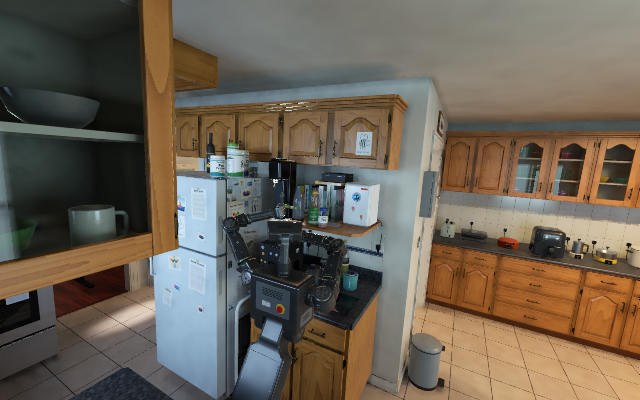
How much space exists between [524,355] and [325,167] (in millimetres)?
2789

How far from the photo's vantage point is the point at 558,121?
3243 mm

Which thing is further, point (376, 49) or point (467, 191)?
point (467, 191)

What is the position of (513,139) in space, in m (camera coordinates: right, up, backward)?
(2.333, 0.729, -3.249)

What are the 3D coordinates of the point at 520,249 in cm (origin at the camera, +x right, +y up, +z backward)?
(242.6, -59.9, -326.1)

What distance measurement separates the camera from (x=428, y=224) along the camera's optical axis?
3.386 m

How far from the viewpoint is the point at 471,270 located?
3314mm

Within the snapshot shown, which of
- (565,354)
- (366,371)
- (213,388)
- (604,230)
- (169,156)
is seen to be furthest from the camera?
(604,230)

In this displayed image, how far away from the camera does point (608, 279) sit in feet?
8.977

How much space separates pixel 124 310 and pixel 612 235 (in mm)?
5765

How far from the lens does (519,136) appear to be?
3205 mm

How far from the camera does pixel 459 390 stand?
2270 mm

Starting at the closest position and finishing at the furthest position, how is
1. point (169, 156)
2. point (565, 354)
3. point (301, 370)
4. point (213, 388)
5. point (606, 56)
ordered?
point (169, 156) < point (606, 56) < point (301, 370) < point (213, 388) < point (565, 354)

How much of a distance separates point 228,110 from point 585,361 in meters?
4.206

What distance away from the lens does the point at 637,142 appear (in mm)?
2748

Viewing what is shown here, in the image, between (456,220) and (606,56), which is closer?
(606,56)

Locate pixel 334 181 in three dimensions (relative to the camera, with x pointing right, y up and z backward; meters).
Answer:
(0.111, 0.141, -2.058)

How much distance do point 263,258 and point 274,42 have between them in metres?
1.380

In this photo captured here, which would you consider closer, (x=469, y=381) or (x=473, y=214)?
(x=469, y=381)

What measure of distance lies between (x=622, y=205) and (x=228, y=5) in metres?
4.066

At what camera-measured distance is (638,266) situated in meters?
2.797

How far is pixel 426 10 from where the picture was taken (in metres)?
1.056

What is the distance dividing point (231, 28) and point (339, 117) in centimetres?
81.6
